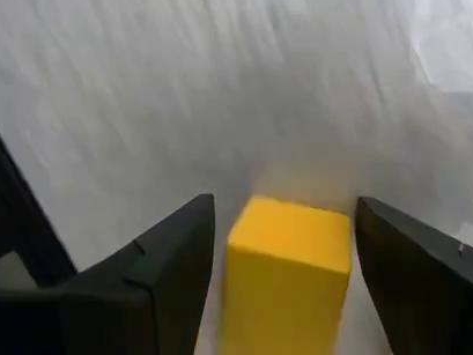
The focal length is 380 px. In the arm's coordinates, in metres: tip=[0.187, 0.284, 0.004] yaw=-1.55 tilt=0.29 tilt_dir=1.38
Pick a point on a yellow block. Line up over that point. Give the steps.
Yellow block: pixel (288, 268)
Spot straight below the gripper: (291, 213)
Offset right in the picture ≈ 0.004 m
Offset up in the picture ≈ -0.003 m
Picture right, in the arm's axes = (cos(yaw), sin(yaw)) = (cos(-1.55), sin(-1.55)) = (0.021, -1.000)
Picture up, in the arm's axes = (-sin(yaw), cos(yaw)) = (1.000, 0.021)
Move = offset right × picture right + offset up × picture up = 0.004 × (0.021, -1.000) + (-0.003) × (1.000, 0.021) = (-0.003, -0.004) m
Target = tip + move = (0.187, 0.284) + (-0.003, -0.004) = (0.184, 0.280) m
Distance to move = √((-0.003)² + (-0.004)²) = 0.005 m
Already lined up (within 0.02 m)? 0.005 < 0.02, so yes
